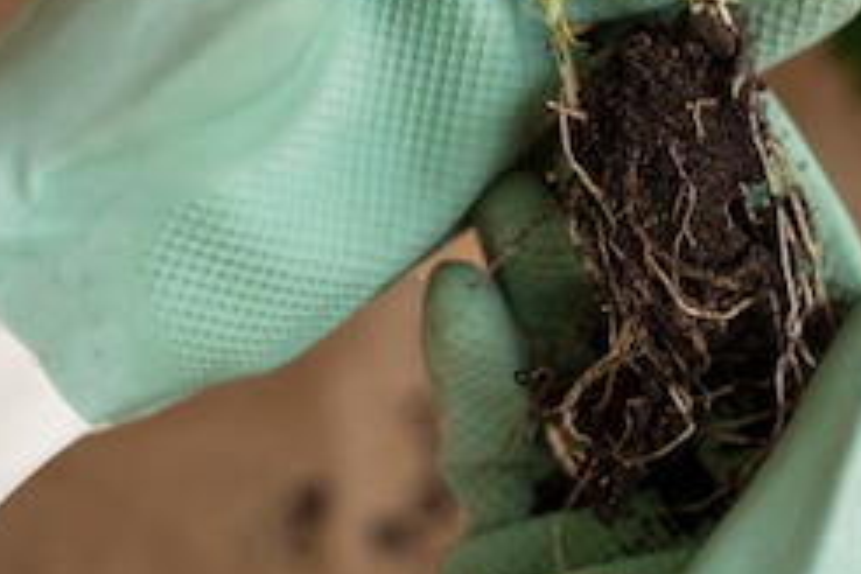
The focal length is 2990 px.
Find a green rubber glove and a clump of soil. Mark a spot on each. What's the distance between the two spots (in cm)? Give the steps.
Green rubber glove: at (365, 22), depth ~ 55.5 cm
Clump of soil: at (684, 267), depth ~ 54.2 cm
Gap in the image plane ~ 7.4 cm
Depth gap = 55.5 - 54.2 = 1.3 cm
Distance = sqrt(gap in the image plane**2 + depth gap**2) = sqrt(7.4**2 + 1.3**2) = 7.5 cm
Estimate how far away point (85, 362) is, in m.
0.545
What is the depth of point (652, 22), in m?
0.560
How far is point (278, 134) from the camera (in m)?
0.547
